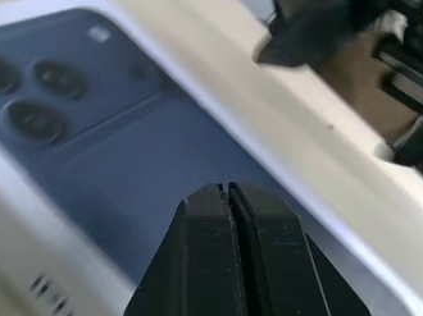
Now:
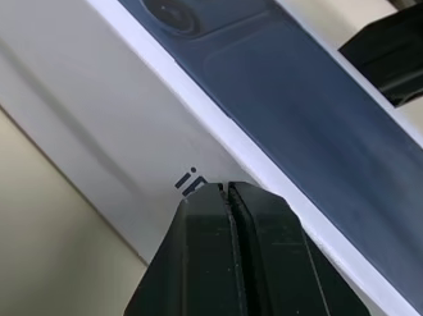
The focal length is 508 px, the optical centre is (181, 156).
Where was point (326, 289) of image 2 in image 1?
on the gripper
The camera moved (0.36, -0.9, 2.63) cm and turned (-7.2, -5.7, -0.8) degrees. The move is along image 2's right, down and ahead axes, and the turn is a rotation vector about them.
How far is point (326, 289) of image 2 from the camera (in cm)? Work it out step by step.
In image 1: it moves with the camera, so can't triangulate
Depth: about 6.6 cm
